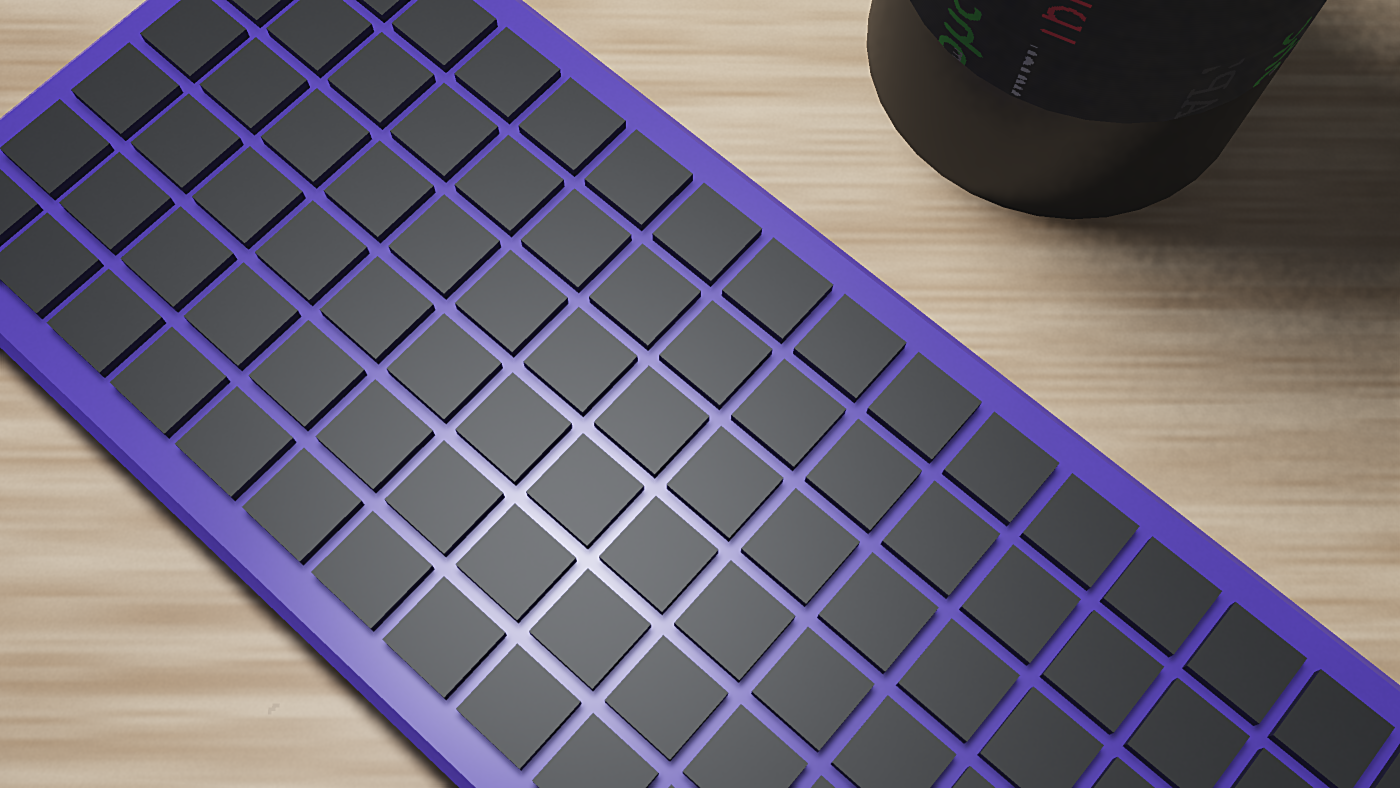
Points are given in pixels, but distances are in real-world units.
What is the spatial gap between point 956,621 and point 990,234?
91 mm

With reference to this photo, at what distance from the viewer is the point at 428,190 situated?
0.990 feet

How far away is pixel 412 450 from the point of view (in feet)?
0.924

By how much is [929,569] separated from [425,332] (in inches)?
4.29

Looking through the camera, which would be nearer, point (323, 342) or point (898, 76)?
point (323, 342)

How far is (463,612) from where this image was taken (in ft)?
0.888

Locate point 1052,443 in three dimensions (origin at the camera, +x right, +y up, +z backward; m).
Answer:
(0.069, -0.010, -0.288)

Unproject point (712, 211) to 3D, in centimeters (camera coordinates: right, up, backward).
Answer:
(0.3, 3.8, -30.1)

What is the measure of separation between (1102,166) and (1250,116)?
0.055 m

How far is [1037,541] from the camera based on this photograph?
27.8cm

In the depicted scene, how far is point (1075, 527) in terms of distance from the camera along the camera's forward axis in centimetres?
27.9

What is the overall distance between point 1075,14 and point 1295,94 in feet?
0.341

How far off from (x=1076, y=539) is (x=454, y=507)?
118 millimetres

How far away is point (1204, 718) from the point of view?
0.266m

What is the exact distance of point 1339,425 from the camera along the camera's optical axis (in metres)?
0.305

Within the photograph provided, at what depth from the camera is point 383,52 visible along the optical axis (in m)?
0.313

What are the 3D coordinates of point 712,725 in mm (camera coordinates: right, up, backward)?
(2, -61, -267)

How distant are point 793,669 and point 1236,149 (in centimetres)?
16.0

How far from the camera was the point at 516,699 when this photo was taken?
0.265m
